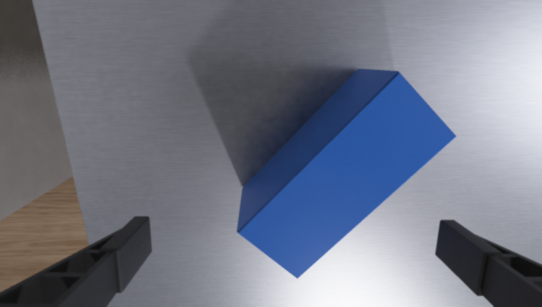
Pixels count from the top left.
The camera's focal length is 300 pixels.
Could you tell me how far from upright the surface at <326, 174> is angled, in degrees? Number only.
90

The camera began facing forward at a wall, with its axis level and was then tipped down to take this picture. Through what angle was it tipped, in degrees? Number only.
73

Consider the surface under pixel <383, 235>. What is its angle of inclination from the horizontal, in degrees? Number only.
0

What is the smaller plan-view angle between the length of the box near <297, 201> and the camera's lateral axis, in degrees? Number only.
47

